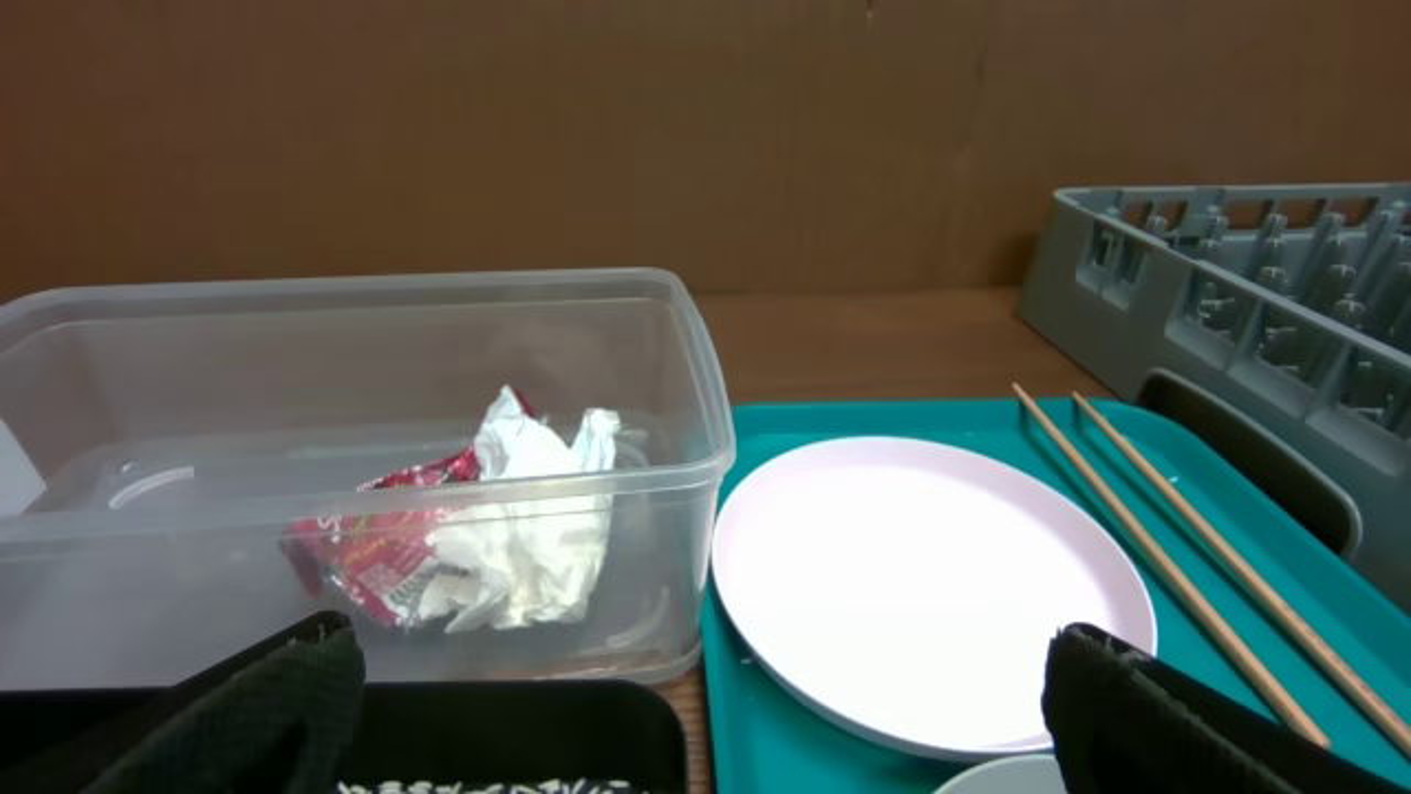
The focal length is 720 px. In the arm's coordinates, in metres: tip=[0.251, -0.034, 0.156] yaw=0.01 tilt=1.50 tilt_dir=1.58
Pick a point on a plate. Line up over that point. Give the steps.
Plate: at (909, 563)
Spot straight below the gripper: below the picture
Gap right in the picture ≈ 0.100 m
Gap up in the picture ≈ 0.185 m
Picture right, in the arm's axes = (cos(yaw), sin(yaw)) = (cos(0.01), sin(0.01)) = (1.000, 0.010)
Picture up, in the arm's axes = (-sin(yaw), cos(yaw)) = (-0.010, 1.000)
Move = gap right × picture right + gap up × picture up = 0.100 × (1.000, 0.010) + 0.185 × (-0.010, 1.000) = (0.098, 0.186) m
Target = tip + move = (0.251, -0.034) + (0.098, 0.186) = (0.349, 0.152) m
Length of the move = √(0.098² + 0.186²) = 0.210 m
Already lined up (within 0.02 m)? 0.210 ≥ 0.02, so no
